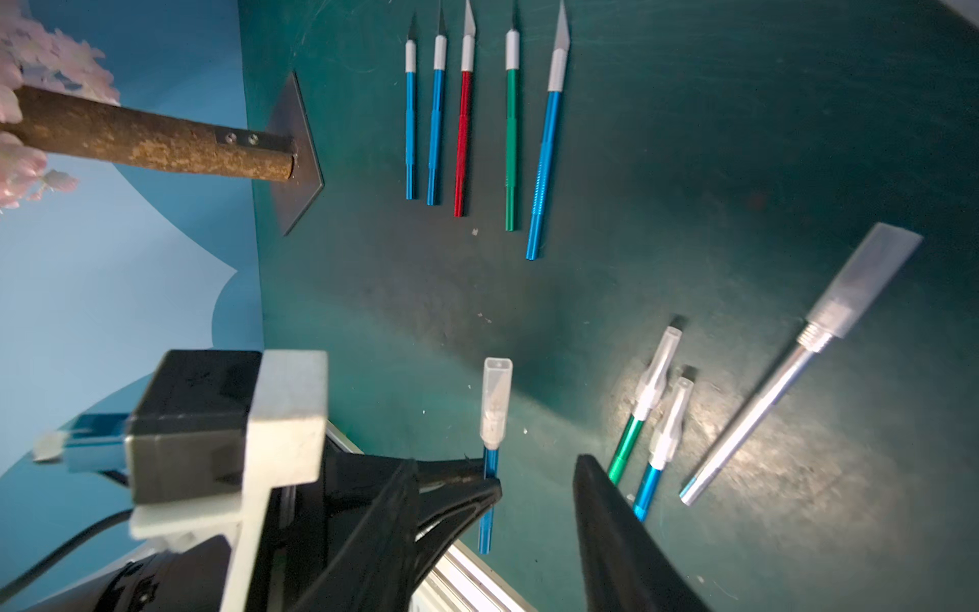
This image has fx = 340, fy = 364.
I need to know whether the translucent whitish plastic cap seen at (497, 368) is less than 2.5cm from the hand's fingertips.
[A] Yes [B] No
Answer: B
